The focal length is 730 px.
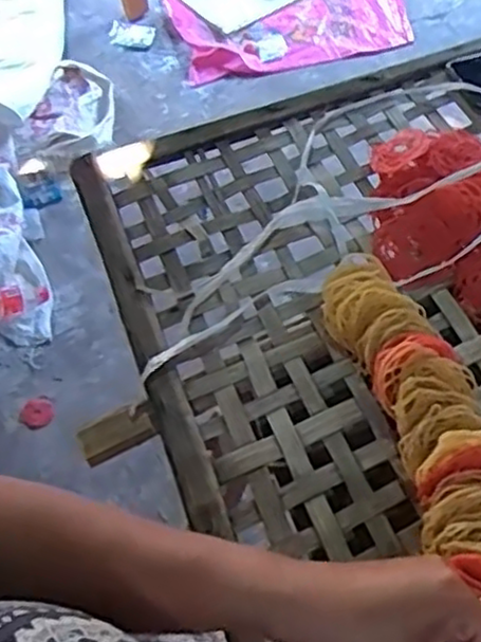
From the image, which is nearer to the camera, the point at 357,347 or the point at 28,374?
the point at 357,347

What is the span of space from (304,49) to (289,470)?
6.358 feet

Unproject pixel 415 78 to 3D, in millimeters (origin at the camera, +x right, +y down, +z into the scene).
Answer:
(195, -269, 769)

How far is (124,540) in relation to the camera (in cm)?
42.4

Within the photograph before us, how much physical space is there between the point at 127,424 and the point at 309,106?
0.377m

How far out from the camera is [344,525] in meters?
0.539

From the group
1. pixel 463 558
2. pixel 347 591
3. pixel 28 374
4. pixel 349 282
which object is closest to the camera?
pixel 347 591

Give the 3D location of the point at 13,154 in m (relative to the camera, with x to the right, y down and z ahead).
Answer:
(-0.644, -0.479, 2.113)

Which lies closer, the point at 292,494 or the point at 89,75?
the point at 292,494

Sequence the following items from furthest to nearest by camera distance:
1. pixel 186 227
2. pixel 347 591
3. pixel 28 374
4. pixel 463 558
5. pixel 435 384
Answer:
1. pixel 28 374
2. pixel 186 227
3. pixel 435 384
4. pixel 463 558
5. pixel 347 591

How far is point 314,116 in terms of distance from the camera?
2.462ft

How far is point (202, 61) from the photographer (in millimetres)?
2253

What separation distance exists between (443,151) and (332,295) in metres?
0.197

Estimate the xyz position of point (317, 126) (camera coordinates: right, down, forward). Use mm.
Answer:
(80, -203, 735)

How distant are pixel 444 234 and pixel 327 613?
355 millimetres

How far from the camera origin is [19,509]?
17.15 inches

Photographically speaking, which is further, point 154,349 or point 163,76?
point 163,76

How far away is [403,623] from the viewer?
15.41 inches

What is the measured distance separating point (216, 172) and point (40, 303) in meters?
1.208

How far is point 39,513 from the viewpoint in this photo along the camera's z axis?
0.434 meters

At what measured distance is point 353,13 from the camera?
2.354 metres

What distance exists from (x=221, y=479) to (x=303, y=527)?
69 mm

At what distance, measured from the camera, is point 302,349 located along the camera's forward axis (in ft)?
2.025
